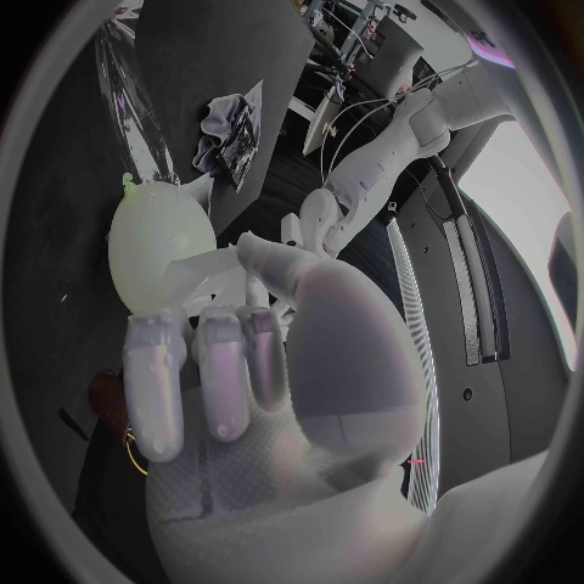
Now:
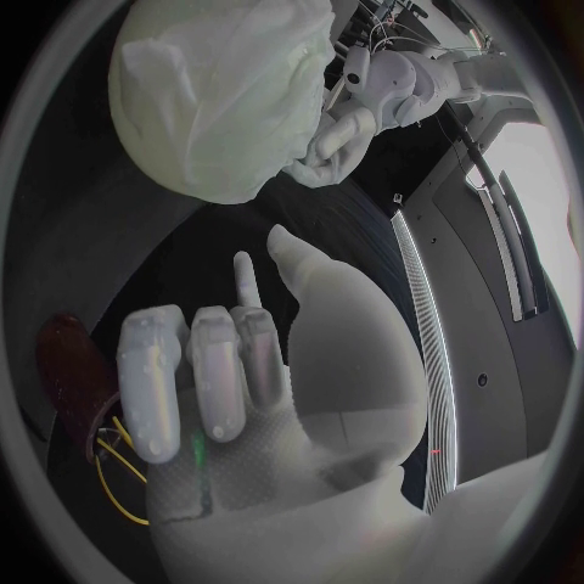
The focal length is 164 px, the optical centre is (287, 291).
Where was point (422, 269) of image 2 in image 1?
[414, 279]
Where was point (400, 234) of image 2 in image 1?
[395, 242]
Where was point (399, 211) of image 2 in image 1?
[394, 218]
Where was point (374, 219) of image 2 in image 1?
[366, 231]
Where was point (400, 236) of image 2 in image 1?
[395, 244]
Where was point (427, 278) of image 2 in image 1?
[418, 288]
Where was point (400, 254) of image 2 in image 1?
[394, 264]
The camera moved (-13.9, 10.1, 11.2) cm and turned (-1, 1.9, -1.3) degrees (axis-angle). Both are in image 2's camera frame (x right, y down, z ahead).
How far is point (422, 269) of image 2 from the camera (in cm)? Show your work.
Match in image 1: (414, 279)
Lens distortion: too large to triangulate
Depth ~ 157.3 cm
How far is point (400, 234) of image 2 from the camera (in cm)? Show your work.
Match in image 1: (395, 242)
Lens distortion: too large to triangulate
Depth ~ 217.6 cm
